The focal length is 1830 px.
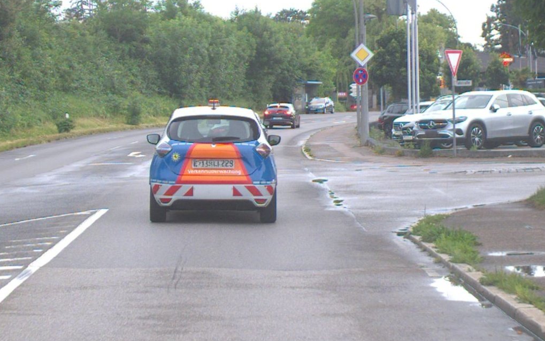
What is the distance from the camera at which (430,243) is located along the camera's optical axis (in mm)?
20054

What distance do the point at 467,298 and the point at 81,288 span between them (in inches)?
127

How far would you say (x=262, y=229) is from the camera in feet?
74.7

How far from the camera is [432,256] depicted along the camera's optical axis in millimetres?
18663

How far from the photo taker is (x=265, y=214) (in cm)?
2542

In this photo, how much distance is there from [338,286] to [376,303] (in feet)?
5.06

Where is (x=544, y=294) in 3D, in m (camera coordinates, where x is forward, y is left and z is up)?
(13.58, -2.01, -0.91)

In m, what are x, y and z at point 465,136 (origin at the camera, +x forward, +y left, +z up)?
(50.03, -5.26, 0.92)

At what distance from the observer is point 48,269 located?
1701cm

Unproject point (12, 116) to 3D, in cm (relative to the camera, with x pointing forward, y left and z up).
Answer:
(7391, 1051, 217)

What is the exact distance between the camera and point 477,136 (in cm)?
5005

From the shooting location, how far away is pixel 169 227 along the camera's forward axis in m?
22.8

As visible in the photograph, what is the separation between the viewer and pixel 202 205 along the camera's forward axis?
2356 cm

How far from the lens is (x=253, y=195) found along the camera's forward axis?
2330 centimetres
